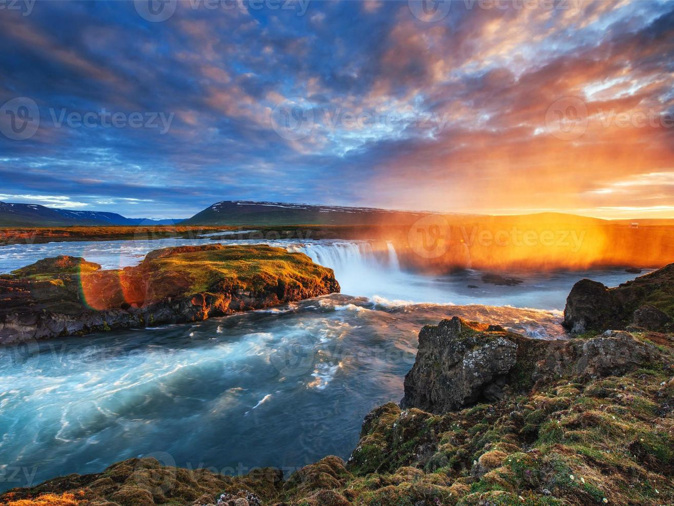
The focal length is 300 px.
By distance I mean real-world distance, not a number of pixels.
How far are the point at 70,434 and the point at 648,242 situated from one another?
359 feet

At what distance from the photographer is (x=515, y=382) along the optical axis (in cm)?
1045

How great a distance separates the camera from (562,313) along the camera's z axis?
106 feet

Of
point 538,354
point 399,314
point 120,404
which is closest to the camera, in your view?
point 538,354

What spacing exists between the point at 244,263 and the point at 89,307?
53.4 feet

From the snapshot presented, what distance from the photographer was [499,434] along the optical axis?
6.77m

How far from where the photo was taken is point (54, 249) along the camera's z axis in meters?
73.9

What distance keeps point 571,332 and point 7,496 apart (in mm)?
30397

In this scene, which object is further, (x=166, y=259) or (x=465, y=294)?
(x=465, y=294)

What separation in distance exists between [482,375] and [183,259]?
3693cm

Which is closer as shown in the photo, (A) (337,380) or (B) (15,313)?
(A) (337,380)

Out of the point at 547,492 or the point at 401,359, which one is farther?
the point at 401,359

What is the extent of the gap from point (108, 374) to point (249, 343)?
372 inches

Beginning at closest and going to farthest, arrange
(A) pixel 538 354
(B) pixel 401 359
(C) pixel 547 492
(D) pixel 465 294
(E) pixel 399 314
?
(C) pixel 547 492 < (A) pixel 538 354 < (B) pixel 401 359 < (E) pixel 399 314 < (D) pixel 465 294

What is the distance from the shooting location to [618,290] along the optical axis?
72.2 feet

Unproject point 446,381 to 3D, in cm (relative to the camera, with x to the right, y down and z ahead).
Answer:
(424, 504, 1202)

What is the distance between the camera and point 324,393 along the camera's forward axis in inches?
710

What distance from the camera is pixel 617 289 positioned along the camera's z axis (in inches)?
878

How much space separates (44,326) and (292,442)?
2394 centimetres

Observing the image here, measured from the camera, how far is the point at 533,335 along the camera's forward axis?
24.8 meters

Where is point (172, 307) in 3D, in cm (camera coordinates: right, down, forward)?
(-1580, 527, 2851)

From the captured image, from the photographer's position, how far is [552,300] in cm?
4267

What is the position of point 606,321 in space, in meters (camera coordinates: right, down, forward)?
(17.37, 4.46, 20.20)
